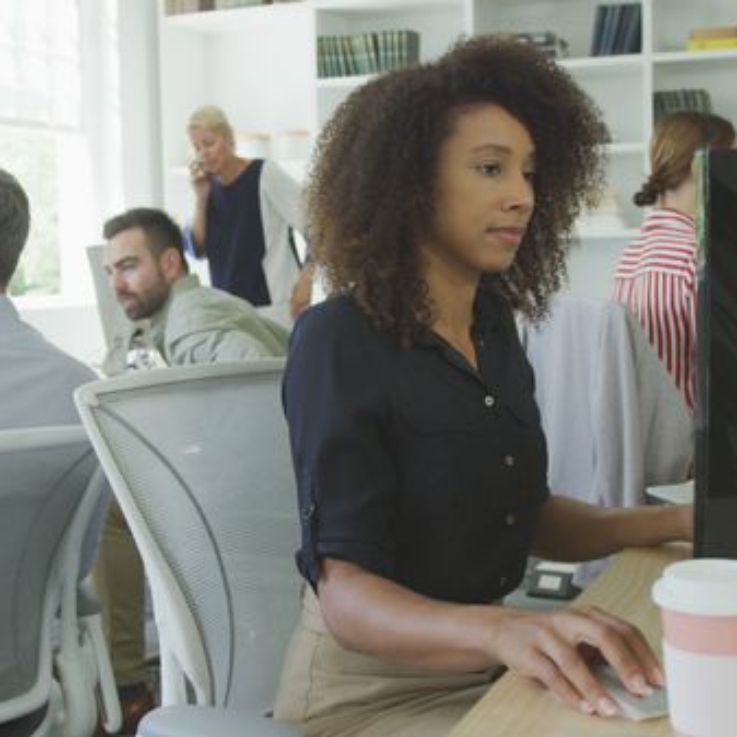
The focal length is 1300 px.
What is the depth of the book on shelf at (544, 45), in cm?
523.0
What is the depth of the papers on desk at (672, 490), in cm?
159.9
